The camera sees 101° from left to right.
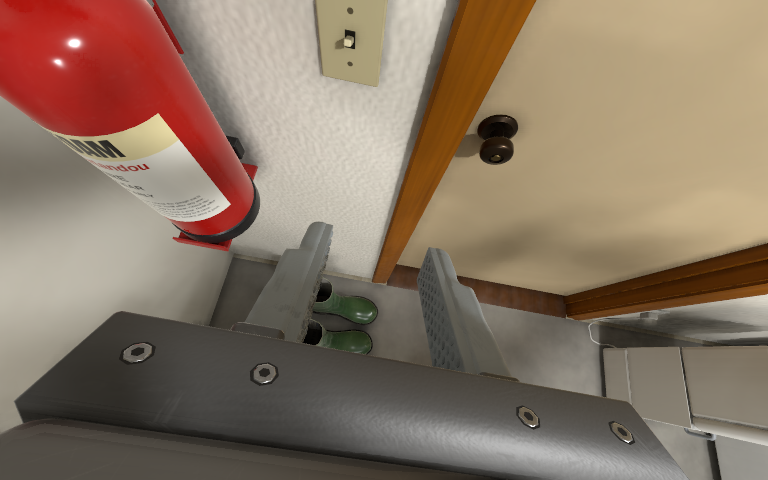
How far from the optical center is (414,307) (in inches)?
53.05

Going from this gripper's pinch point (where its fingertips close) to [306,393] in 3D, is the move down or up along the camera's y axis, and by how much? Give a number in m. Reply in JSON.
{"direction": "down", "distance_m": 0.020}

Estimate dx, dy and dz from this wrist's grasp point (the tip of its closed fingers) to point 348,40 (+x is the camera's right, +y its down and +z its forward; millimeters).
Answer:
(-33, -209, 168)

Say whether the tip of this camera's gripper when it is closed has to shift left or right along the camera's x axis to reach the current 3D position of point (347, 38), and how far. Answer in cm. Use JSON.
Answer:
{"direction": "left", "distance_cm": 3.4}

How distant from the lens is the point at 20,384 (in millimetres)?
559

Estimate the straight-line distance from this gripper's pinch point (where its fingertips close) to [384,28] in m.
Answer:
0.277

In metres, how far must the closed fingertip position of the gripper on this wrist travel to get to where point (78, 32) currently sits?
0.287

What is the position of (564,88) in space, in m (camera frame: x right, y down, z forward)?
(0.255, -0.214, 0.446)

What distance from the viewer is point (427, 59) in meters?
0.348

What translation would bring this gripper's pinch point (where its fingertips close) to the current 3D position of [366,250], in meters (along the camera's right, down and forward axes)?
(-0.053, 0.027, 0.864)

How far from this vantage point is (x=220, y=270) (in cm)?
125.0

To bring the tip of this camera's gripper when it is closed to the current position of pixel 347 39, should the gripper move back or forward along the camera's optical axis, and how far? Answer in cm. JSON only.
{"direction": "forward", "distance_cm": 16.8}

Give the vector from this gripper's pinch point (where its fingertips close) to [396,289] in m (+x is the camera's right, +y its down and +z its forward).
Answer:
(0.058, 0.208, 1.213)

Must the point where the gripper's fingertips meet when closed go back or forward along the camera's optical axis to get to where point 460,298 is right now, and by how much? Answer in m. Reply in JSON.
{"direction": "back", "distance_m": 0.037}

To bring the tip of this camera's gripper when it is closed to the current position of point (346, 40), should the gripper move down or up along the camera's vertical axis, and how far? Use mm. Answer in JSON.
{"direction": "up", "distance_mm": 209}

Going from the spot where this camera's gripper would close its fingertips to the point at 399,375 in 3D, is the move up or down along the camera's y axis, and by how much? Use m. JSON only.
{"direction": "down", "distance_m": 0.020}

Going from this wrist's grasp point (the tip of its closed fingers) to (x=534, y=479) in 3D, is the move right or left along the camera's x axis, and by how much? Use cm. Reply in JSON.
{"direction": "right", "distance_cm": 2.8}
